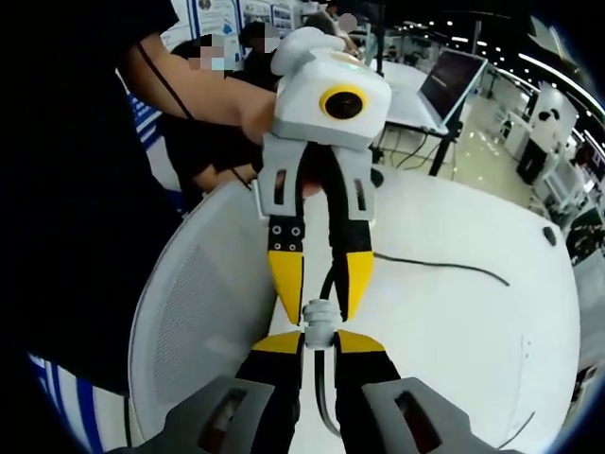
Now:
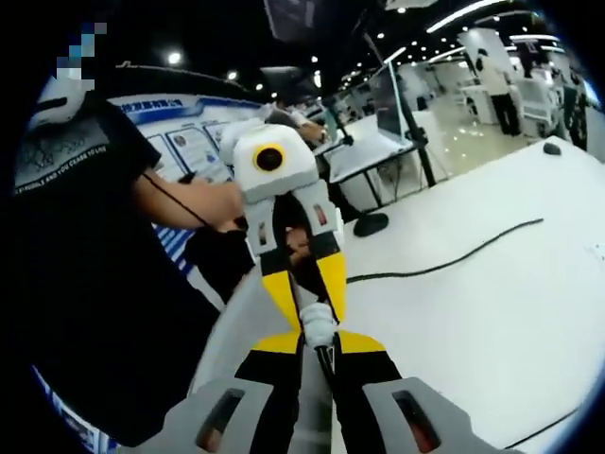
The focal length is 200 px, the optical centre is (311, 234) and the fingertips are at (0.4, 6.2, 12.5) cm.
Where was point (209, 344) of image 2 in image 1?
[162, 263]
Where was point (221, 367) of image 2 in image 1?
[170, 291]
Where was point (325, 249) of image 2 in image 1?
[358, 242]
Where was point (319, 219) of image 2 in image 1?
[357, 201]
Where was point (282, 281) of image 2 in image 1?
[292, 263]
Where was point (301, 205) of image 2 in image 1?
[340, 171]
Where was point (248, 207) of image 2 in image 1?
[271, 139]
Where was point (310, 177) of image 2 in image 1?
[366, 143]
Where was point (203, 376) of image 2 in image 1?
[152, 303]
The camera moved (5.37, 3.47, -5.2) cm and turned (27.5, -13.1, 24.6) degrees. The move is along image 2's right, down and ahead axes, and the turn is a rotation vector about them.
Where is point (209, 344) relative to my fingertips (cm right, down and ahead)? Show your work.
In image 1: (162, 263)
Lens distortion: too large to triangulate
Depth ≈ 22.7 cm
Right of the camera ≈ -14.5 cm
Down from the camera ≈ 15.6 cm
From the fingertips = (right, down, depth) − fingertips = (-14.5, 15.6, 22.7) − (0.4, 6.2, 12.5) = (-14.9, 9.4, 10.2) cm
Between the fingers? no
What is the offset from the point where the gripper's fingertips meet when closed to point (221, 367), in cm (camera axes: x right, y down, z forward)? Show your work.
In image 1: (170, 291)
Lens distortion: too large to triangulate
Depth ≈ 21.5 cm
Right of the camera ≈ -12.5 cm
Down from the camera ≈ 18.6 cm
From the fingertips = (right, down, depth) − fingertips = (-12.5, 18.6, 21.5) − (0.4, 6.2, 12.5) = (-12.9, 12.4, 9.0) cm
Between the fingers? no
